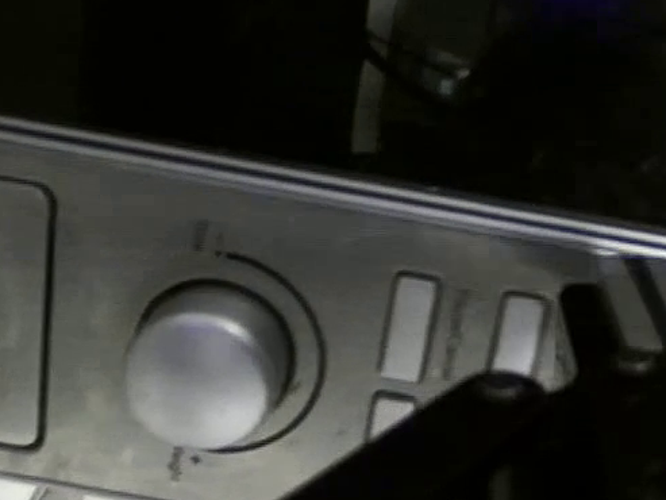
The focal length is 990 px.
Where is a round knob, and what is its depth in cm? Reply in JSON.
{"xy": [212, 349], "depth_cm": 19.4}
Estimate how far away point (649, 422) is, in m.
0.113
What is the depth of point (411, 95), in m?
0.188
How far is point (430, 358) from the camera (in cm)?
20.2
